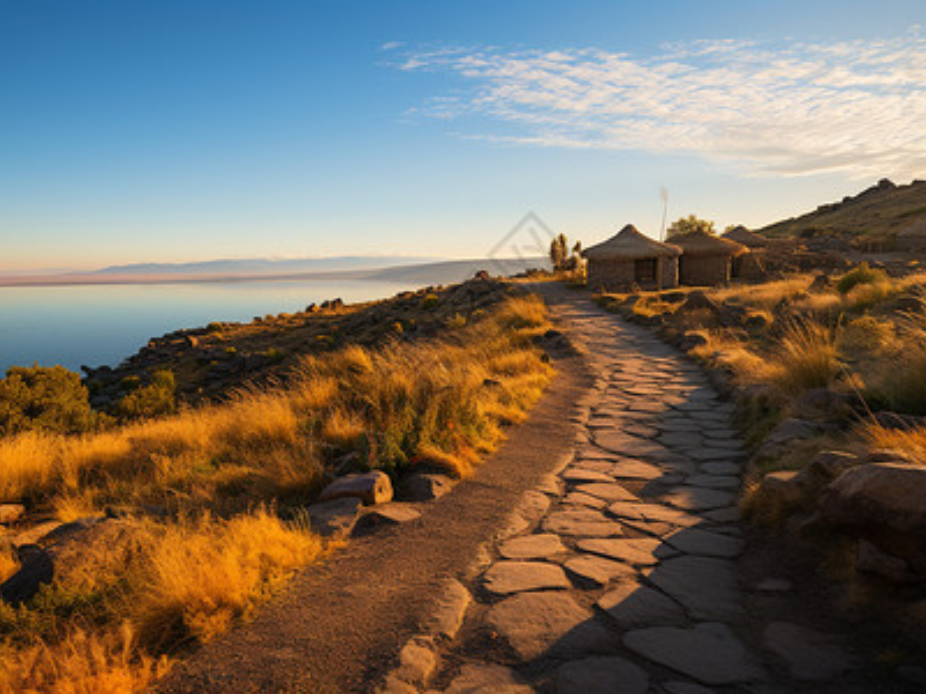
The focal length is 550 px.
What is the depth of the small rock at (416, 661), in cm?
231.6
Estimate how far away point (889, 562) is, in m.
2.441
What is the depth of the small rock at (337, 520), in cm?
383.9
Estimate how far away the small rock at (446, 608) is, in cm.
272.2
